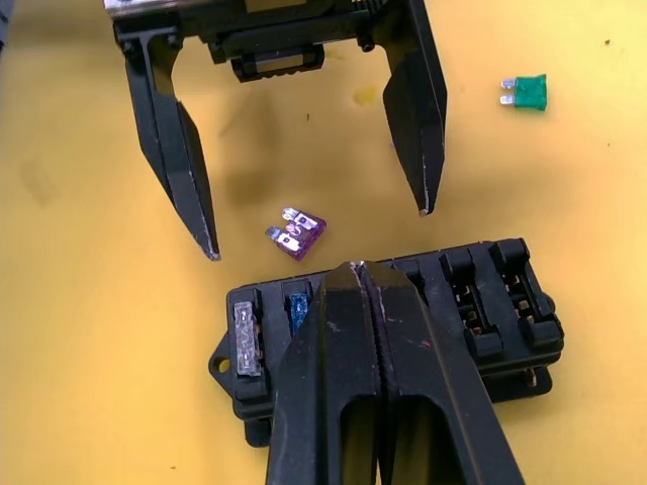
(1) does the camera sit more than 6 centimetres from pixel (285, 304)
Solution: Yes
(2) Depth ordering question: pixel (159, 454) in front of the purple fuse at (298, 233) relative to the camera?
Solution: Yes
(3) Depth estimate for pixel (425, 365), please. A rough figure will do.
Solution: Approx. 6 centimetres
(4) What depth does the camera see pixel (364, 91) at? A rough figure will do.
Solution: Approx. 19 centimetres
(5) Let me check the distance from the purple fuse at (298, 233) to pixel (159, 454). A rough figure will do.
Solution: Approx. 8 centimetres
